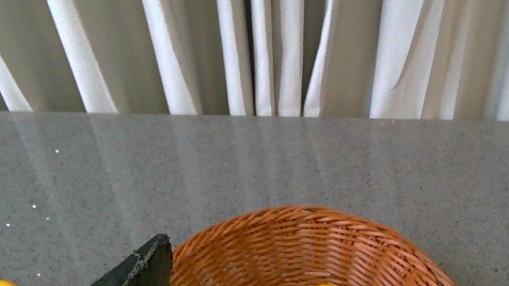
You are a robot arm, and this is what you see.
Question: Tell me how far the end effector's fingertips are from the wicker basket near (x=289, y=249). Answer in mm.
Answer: ~273 mm

